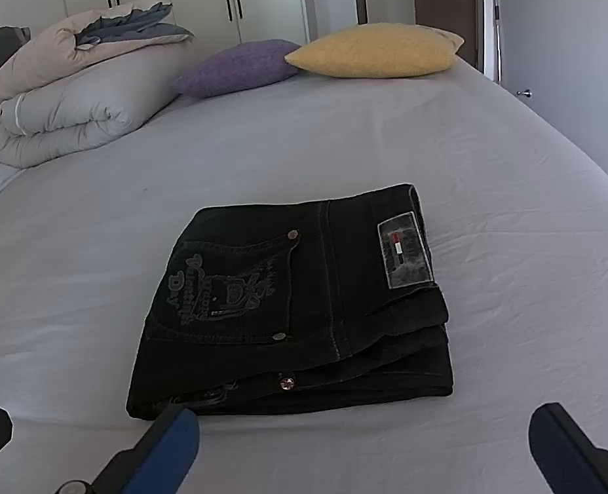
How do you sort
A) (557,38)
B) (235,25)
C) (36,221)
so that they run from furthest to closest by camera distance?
1. (235,25)
2. (557,38)
3. (36,221)

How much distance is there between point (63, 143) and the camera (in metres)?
1.13

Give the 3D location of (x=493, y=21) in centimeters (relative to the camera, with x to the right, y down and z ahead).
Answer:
(133.0, -173.8, 244.3)

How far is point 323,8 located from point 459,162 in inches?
106.22

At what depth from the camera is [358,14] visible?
9.137 ft

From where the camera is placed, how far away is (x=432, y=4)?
221.1 cm

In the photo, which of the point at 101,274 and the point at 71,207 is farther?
the point at 71,207

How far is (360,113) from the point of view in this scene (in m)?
0.86

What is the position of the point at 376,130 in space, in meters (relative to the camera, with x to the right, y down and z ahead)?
(0.134, -0.226, 0.748)

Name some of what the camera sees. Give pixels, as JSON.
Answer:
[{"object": "white bed sheet", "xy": [526, 241]}]

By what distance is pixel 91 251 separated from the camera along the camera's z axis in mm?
622

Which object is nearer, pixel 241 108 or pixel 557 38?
pixel 241 108

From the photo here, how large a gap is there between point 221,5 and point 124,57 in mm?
1492

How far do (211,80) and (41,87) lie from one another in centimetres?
59.0

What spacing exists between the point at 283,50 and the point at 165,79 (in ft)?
1.38

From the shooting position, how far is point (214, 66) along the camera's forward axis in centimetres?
122.7

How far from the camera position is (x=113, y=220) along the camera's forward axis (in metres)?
0.69

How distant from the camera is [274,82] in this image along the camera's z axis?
4.106 ft
